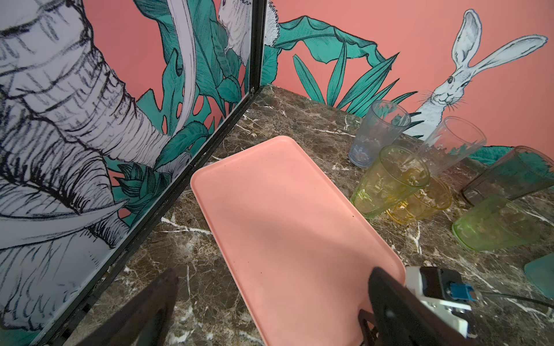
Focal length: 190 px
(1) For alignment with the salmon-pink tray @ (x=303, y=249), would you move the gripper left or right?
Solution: right
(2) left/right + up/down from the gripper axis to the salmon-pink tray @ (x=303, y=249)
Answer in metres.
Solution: right by 0.063 m and down by 0.201 m
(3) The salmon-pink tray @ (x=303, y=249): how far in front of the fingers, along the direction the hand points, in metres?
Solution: 0.197 m
